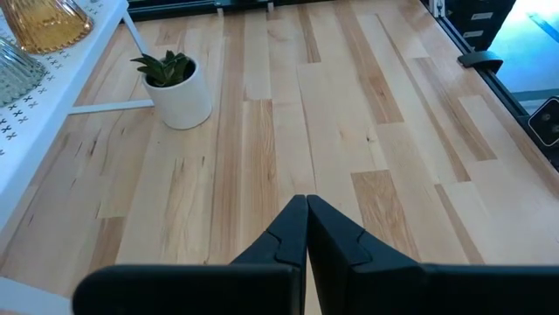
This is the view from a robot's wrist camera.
how far between pixel (44, 109) and pixel (139, 53)
1) 0.39 m 2) 0.70 m
1
how far between pixel (137, 212) and pixel (99, 87)
1) 0.29 m 2) 0.14 m 3) 0.07 m 4) 0.60 m
1
how far between pixel (30, 24) and pixel (500, 183)
1) 0.24 m 2) 0.51 m 3) 0.75 m 4) 0.35 m
2
Is pixel (139, 53) farther from the camera than pixel (137, 212), or is it the other way around?
1) pixel (137, 212) 2) pixel (139, 53)
2
Depth estimate for pixel (500, 183), please.
1) 0.07 m 2) 0.68 m 3) 0.33 m 4) 0.16 m
3
Looking at this photo, what's the depth of pixel (44, 109)?
1) 0.46 m 2) 0.05 m 3) 0.10 m 4) 0.21 m
4
